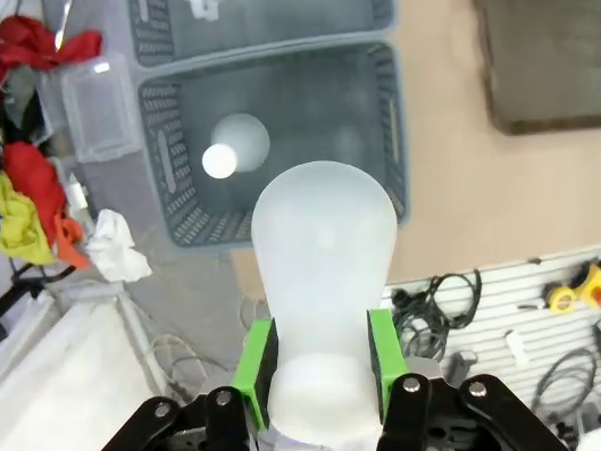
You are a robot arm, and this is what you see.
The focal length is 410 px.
**Question:** What's the range from the camera to the flask @ (323, 242)? (in cm)
**Answer:** 17.4

**Question:** I'd like the distance from the camera to the spot at pixel (408, 15). (in cm)
**Answer:** 50.4

**Question:** how about the spot at pixel (518, 71), is it farther than 80 cm from the camera
**Answer:** no

**Question:** What is the true 3D distance from the flask @ (323, 242) to the spot at pixel (113, 138)? (in cm)
**Answer:** 143.3

**Question:** In terms of depth, which comes first from the camera: the spot at pixel (593, 15) or the spot at pixel (113, 138)?
**Answer:** spot at pixel (593, 15)

**Question:** Distance, the spot at pixel (224, 24) to the spot at pixel (593, 15)? (in cm)
**Answer:** 56.4

